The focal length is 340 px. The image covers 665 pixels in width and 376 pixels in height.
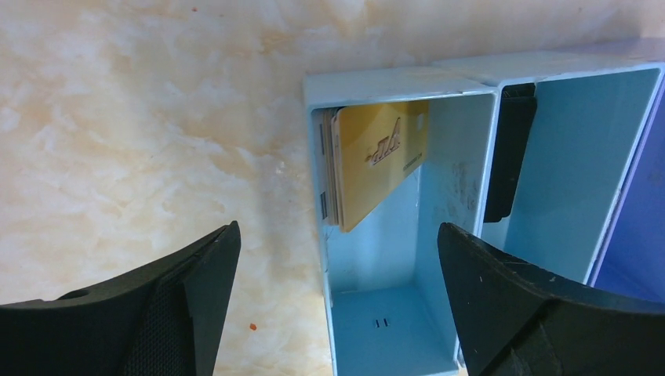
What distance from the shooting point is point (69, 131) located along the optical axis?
0.574 ft

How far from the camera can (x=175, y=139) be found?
186mm

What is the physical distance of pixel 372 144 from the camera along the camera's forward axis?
0.152 m

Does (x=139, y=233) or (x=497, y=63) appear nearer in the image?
(x=497, y=63)

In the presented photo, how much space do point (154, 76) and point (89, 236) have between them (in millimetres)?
109

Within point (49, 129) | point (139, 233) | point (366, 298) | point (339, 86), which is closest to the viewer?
point (339, 86)

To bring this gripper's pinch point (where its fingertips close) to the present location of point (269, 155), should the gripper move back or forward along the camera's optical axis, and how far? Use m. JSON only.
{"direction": "forward", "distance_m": 0.051}

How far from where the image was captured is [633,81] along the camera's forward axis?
145mm

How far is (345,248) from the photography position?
0.779ft

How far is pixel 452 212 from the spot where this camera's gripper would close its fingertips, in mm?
68

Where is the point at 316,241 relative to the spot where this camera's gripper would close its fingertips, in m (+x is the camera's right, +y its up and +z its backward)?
(-0.015, -0.018, -0.085)

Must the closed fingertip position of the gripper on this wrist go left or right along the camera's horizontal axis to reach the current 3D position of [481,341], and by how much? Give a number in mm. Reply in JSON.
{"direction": "right", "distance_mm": 44}

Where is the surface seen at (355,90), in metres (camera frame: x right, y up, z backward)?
(0.007, 0.039, -0.137)

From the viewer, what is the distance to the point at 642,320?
4.9cm

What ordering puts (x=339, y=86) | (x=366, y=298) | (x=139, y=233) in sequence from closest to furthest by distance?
(x=339, y=86) → (x=139, y=233) → (x=366, y=298)

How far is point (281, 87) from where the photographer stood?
18.4 cm

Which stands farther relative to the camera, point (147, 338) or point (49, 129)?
point (49, 129)

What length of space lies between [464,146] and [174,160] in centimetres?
15.5

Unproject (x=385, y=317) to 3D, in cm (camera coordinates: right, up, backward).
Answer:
(3.3, -9.0, -23.5)

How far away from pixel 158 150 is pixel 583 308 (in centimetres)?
19.7

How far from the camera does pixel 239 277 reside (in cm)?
23.7

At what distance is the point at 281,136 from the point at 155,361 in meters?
0.137

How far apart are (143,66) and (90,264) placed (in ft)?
0.432

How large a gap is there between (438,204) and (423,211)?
26mm

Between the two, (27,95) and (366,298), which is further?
(366,298)

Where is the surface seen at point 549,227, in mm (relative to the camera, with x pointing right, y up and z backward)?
(133, -25, -211)

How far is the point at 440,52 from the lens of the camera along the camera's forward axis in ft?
0.626
